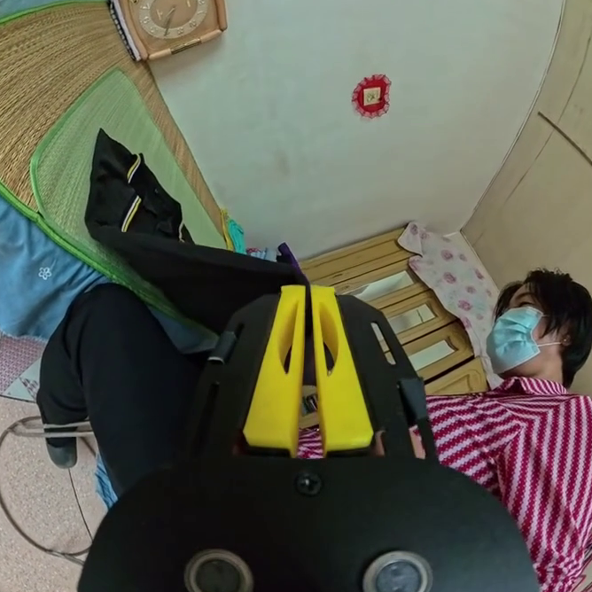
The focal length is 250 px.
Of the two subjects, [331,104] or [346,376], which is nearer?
[346,376]

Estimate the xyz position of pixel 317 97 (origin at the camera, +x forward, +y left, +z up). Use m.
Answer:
(0.840, -0.082, 0.831)

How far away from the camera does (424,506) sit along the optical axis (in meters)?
0.039

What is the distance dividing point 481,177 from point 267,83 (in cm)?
189.1

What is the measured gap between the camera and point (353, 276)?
180.0 centimetres

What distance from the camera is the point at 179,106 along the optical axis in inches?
28.01

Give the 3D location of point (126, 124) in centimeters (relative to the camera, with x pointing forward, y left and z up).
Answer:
(40.9, 39.4, 38.9)

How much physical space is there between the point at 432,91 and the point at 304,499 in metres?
1.506

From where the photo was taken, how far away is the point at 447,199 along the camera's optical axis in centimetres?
177.0

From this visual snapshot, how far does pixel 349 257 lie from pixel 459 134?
46.47 inches

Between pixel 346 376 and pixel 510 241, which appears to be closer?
pixel 346 376

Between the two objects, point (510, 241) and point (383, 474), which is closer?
point (383, 474)

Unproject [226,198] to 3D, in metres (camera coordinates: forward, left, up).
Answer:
(1.213, 0.365, 0.504)

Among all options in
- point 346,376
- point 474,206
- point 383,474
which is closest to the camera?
point 383,474

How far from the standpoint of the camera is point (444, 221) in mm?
2086

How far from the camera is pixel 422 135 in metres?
1.123

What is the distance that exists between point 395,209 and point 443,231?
976mm

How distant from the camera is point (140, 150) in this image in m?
0.473

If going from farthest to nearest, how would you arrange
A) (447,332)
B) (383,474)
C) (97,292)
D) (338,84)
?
(447,332), (338,84), (97,292), (383,474)

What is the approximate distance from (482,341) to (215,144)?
76.03 inches

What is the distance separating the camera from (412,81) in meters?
0.817

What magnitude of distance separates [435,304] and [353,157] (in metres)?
1.163

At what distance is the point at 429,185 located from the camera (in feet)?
5.082
